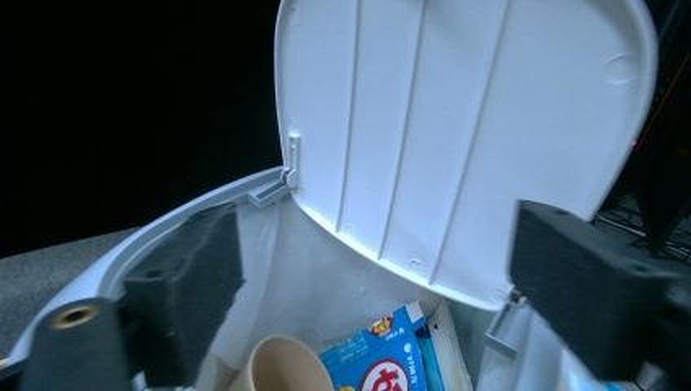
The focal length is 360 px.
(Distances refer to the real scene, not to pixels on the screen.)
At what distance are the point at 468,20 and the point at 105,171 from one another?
4.846 ft

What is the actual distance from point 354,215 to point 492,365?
10.2cm

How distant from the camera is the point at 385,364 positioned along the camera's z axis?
0.241 metres

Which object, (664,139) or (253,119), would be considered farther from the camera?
(664,139)

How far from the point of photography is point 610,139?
11.5cm

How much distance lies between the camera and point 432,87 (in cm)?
15.2

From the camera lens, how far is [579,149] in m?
0.122

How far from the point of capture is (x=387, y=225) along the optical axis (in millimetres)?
194

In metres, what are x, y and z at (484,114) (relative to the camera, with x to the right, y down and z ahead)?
(0.056, -0.032, 0.141)

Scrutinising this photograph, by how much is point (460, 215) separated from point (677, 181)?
1675 mm

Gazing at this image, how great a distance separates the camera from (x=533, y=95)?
0.126 m

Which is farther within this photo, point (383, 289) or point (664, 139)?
point (664, 139)

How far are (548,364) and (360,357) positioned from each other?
0.162 metres

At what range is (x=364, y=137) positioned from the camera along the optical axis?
185mm

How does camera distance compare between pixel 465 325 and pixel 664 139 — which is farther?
pixel 664 139

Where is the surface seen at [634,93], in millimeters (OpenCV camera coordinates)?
(88, -31, 107)

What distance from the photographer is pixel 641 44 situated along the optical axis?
10.2 centimetres
